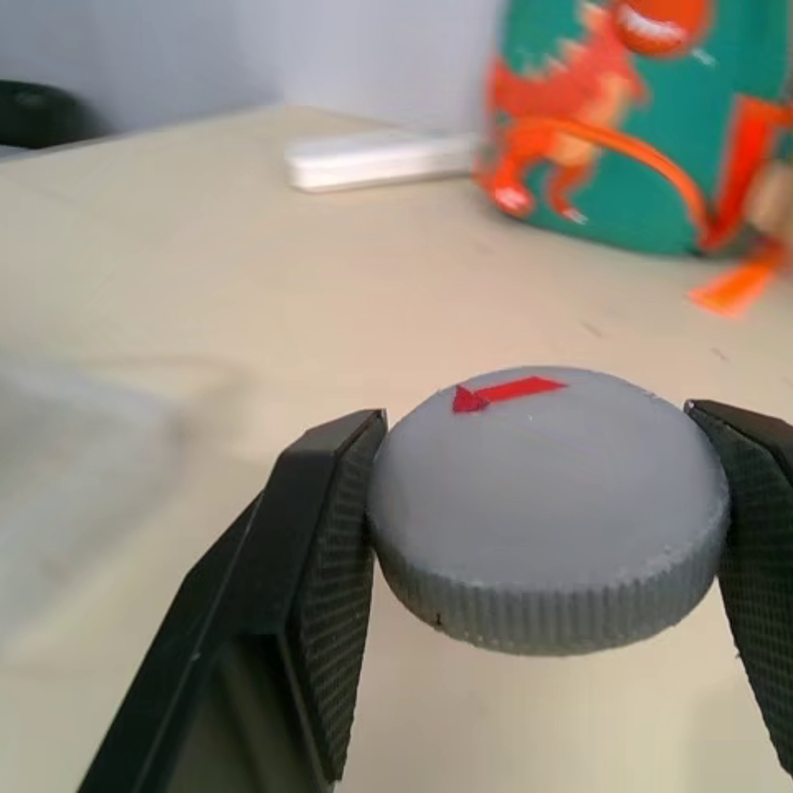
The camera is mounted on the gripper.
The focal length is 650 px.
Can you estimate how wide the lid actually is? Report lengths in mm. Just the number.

46

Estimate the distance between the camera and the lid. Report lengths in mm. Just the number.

80

